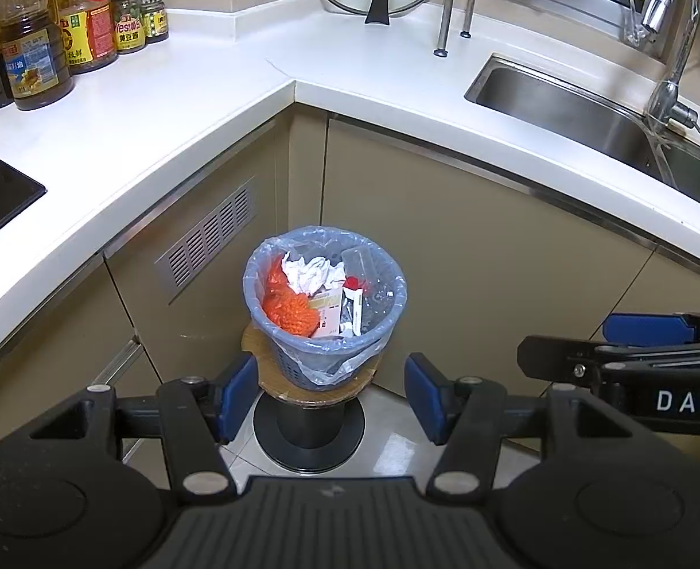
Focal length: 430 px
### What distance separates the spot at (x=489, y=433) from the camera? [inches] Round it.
3 inches

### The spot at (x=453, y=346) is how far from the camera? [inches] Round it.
34 inches

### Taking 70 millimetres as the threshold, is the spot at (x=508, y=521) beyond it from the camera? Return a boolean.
false

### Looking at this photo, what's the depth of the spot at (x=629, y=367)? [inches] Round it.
5 inches

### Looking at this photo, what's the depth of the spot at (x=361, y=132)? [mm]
635 millimetres

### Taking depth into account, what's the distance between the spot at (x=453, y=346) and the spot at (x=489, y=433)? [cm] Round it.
81 centimetres

